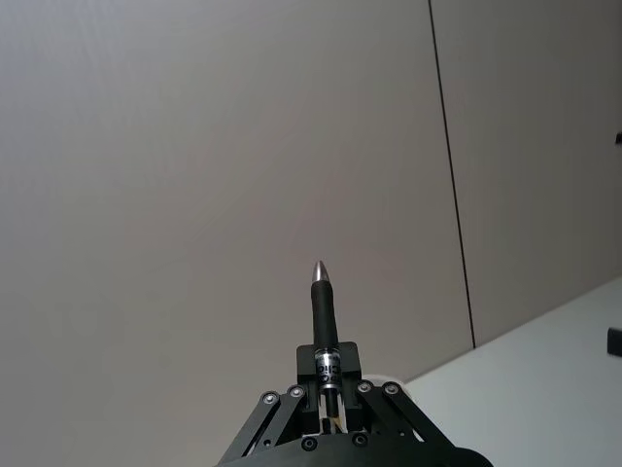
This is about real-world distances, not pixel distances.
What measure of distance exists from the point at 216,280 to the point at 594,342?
20.47 inches

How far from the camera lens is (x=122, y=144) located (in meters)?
0.357

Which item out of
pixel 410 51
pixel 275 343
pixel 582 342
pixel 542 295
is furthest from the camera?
pixel 542 295

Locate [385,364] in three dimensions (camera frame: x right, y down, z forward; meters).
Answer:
(0.096, 0.180, 0.503)

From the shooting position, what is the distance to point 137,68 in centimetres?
35.6

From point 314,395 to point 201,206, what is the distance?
28.1 cm

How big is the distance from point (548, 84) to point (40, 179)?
67.8 cm

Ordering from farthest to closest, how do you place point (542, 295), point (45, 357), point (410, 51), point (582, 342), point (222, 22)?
point (542, 295) > point (582, 342) > point (410, 51) > point (222, 22) > point (45, 357)

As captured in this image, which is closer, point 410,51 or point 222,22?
point 222,22

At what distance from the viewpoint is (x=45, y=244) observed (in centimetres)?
33.8

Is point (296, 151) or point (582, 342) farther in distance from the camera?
point (582, 342)

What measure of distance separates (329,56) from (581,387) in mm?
483

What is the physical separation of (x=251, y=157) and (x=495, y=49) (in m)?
0.387

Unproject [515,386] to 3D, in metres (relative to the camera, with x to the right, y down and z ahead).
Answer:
(0.250, 0.195, 0.466)

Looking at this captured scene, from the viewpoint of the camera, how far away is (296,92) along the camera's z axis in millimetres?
422

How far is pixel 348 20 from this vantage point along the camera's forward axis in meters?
0.438

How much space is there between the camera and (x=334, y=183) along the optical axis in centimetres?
45.2

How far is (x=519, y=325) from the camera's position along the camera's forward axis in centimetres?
60.4

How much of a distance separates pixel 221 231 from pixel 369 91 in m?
0.242

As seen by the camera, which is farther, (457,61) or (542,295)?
(542,295)

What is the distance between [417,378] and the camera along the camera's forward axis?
523mm

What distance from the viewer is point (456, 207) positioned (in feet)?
1.747

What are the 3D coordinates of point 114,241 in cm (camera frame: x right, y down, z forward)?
(-18.8, 1.3, 36.1)
